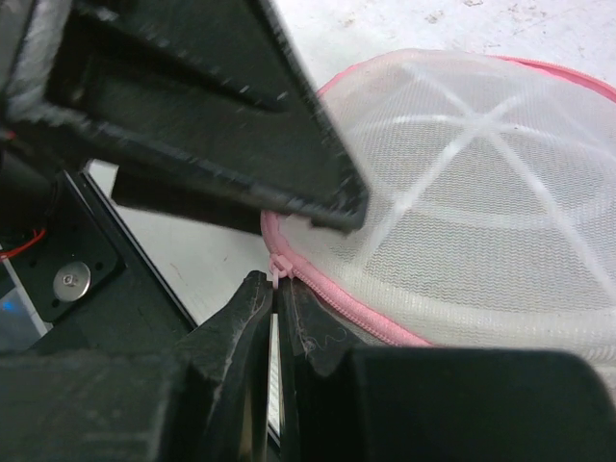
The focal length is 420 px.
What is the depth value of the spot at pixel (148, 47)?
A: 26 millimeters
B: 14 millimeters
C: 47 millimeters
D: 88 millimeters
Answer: D
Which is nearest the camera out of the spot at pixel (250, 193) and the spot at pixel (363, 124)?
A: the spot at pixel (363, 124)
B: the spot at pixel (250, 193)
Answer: B
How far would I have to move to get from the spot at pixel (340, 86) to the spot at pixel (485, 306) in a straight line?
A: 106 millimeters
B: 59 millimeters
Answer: A
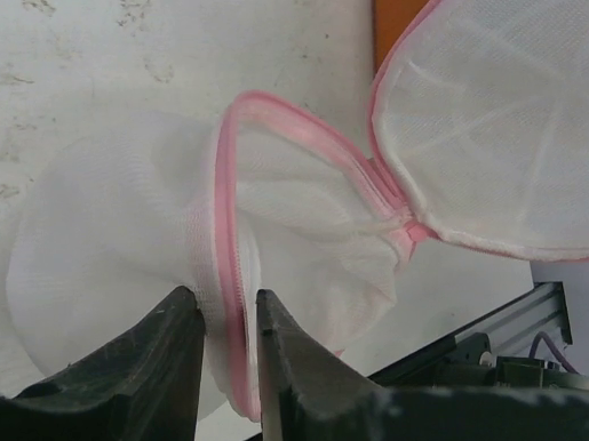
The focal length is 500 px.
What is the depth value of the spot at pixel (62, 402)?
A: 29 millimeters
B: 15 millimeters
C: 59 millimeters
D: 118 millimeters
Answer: C
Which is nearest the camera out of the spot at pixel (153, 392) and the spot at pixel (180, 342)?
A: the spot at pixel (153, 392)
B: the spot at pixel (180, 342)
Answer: A
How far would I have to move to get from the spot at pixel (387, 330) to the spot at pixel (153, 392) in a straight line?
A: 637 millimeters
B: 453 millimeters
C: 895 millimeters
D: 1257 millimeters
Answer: B
